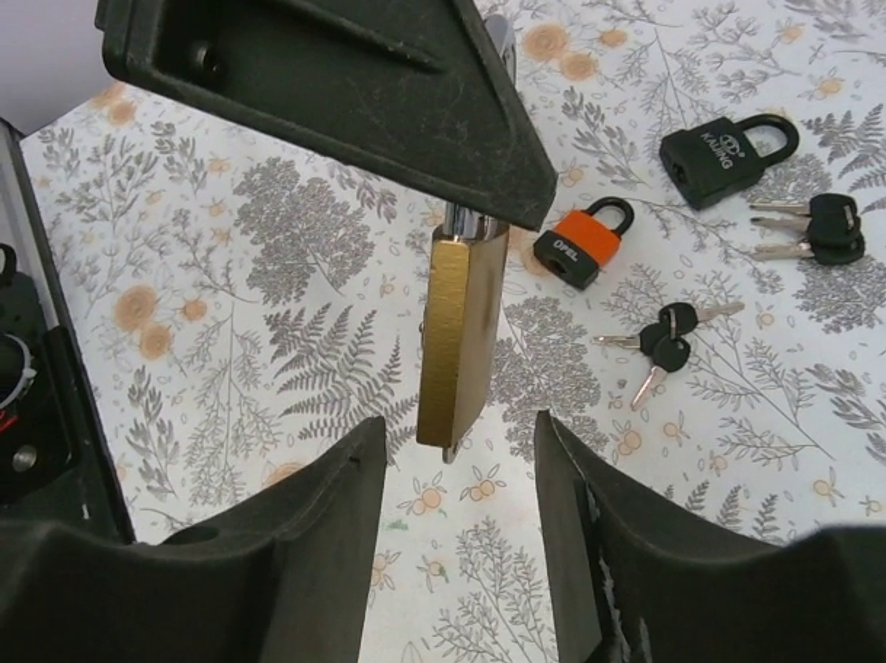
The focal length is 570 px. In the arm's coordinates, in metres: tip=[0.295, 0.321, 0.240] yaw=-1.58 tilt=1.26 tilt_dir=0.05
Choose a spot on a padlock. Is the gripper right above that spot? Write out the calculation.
Padlock: pixel (713, 160)
Where the gripper would land: (460, 428)
Gap right in the image ≈ 0.134 m
Gap up in the image ≈ 0.225 m
Image right, in the arm's axes = (cos(yaw), sin(yaw)) = (cos(-1.58), sin(-1.58)) = (-0.009, -1.000)
Image up, in the arm's axes = (-sin(yaw), cos(yaw)) = (1.000, -0.009)
Move = gap right × image right + gap up × image up = 0.134 × (-0.009, -1.000) + 0.225 × (1.000, -0.009) = (0.224, -0.136) m
New position = tip + move = (0.295, 0.321) + (0.224, -0.136) = (0.519, 0.185) m
Length of the move = √(0.224² + (-0.136)²) = 0.262 m
Lined up (within 0.02 m)? 0.262 ≥ 0.02, so no
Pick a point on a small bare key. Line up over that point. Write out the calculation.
Small bare key: pixel (671, 352)
Where the gripper would land: (460, 428)
Gap right in the image ≈ 0.092 m
Gap up in the image ≈ 0.098 m
Image right, in the arm's axes = (cos(yaw), sin(yaw)) = (cos(-1.58), sin(-1.58)) = (-0.009, -1.000)
Image up, in the arm's axes = (-sin(yaw), cos(yaw)) = (1.000, -0.009)
Move = gap right × image right + gap up × image up = 0.092 × (-0.009, -1.000) + 0.098 × (1.000, -0.009) = (0.097, -0.093) m
New position = tip + move = (0.295, 0.321) + (0.097, -0.093) = (0.392, 0.228) m
Length of the move = √(0.097² + (-0.093)²) = 0.134 m
Already lined up (within 0.02 m)? 0.134 ≥ 0.02, so no
